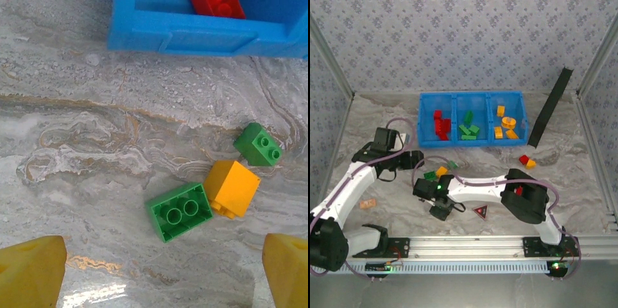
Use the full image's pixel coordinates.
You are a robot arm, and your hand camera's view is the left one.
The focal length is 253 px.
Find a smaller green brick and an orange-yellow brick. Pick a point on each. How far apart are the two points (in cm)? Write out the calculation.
Smaller green brick: at (258, 144), depth ~ 22.1 cm
Orange-yellow brick: at (232, 188), depth ~ 20.9 cm
Gap across the image ~ 4.5 cm
Depth gap = 22.1 - 20.9 = 1.2 cm
Straight-line distance = sqrt(gap across the image**2 + depth gap**2) = sqrt(4.5**2 + 1.2**2) = 4.7 cm
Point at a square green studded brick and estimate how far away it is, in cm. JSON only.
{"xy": [178, 212], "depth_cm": 20.5}
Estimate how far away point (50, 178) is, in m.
0.195
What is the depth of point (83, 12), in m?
0.207
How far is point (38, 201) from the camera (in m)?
0.191
